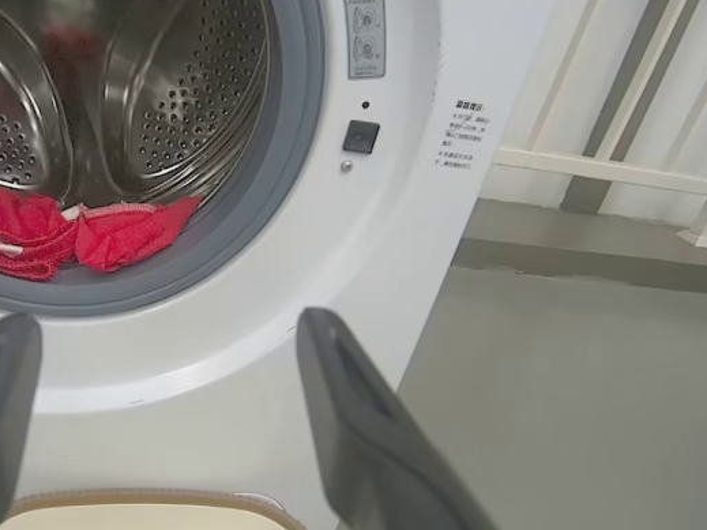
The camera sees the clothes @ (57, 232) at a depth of 48.9cm.
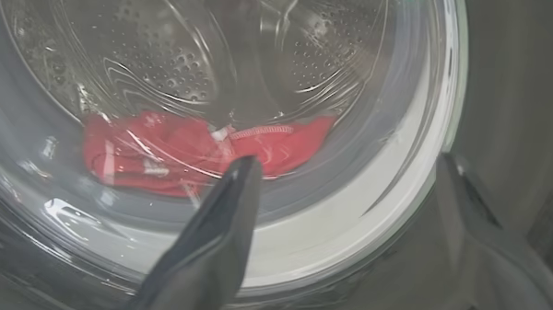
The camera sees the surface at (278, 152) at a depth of 37.3cm.
